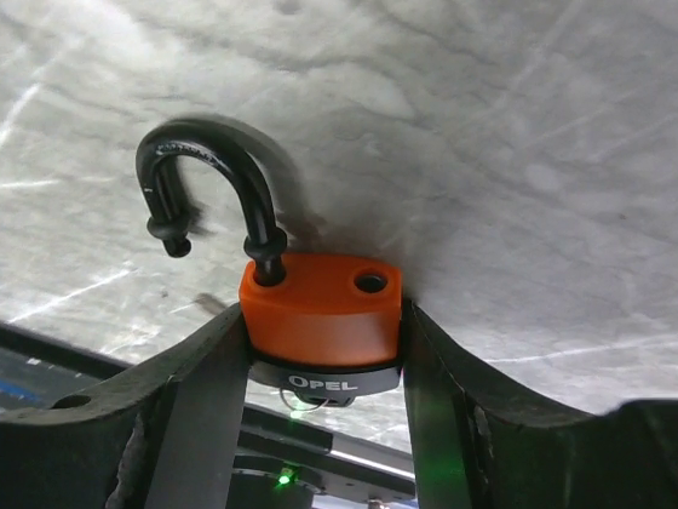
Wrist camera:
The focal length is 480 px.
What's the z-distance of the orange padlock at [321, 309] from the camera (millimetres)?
approximately 119 millimetres
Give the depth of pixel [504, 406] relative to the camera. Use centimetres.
approximately 6.9 centimetres
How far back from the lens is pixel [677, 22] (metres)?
approximately 0.070 metres
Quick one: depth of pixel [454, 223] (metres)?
approximately 0.113 metres
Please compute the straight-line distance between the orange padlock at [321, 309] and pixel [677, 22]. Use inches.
approximately 3.5 inches
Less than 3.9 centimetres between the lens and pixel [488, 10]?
no
